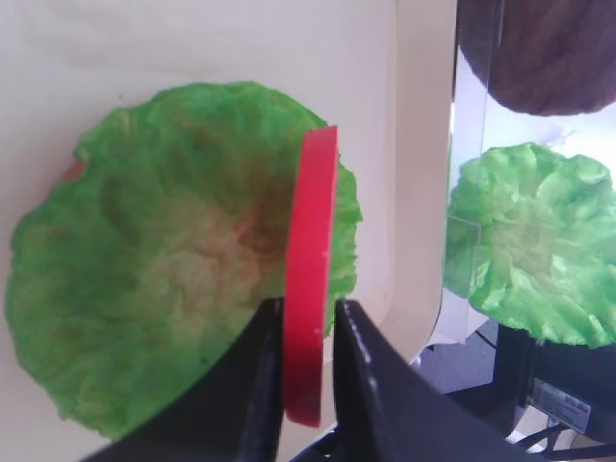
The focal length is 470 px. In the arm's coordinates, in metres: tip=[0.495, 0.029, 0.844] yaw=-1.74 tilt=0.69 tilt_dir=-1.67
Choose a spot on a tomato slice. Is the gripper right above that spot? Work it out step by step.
Tomato slice: pixel (310, 290)
Spot straight below the gripper: (223, 261)
Error right in the image: about -0.017 m (measured parallel to the ground, though from here the point appears right of the landing spot)
Error up in the image: about 0.021 m (measured parallel to the ground, though from here the point appears below the landing spot)
Image right, in the arm's axes = (cos(yaw), sin(yaw)) = (cos(-1.74), sin(-1.74)) = (-0.168, -0.986)
Image up, in the arm's axes = (-sin(yaw), cos(yaw)) = (0.986, -0.168)
Move = error right * image right + error up * image up = -0.017 * (-0.168, -0.986) + 0.021 * (0.986, -0.168) = (0.024, 0.013) m
Goal = tip + move = (0.495, 0.029) + (0.024, 0.013) = (0.519, 0.042) m
Length of the move = sqrt(0.024^2 + 0.013^2) = 0.027 m
Lined up (within 0.02 m)? 0.027 >= 0.02, so no
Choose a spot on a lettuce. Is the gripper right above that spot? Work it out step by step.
Lettuce: pixel (165, 279)
Spot straight below the gripper: (223, 261)
Error right in the image: about -0.019 m
Error up in the image: about 0.000 m
Image right, in the arm's axes = (cos(yaw), sin(yaw)) = (cos(-1.74), sin(-1.74)) = (-0.168, -0.986)
Image up, in the arm's axes = (-sin(yaw), cos(yaw)) = (0.986, -0.168)
Move = error right * image right + error up * image up = -0.019 * (-0.168, -0.986) + 0.000 * (0.986, -0.168) = (0.003, 0.019) m
Goal = tip + move = (0.495, 0.029) + (0.003, 0.019) = (0.498, 0.048) m
Length of the move = sqrt(0.003^2 + 0.019^2) = 0.019 m
Lined up (within 0.02 m)? 0.019 < 0.02, so yes
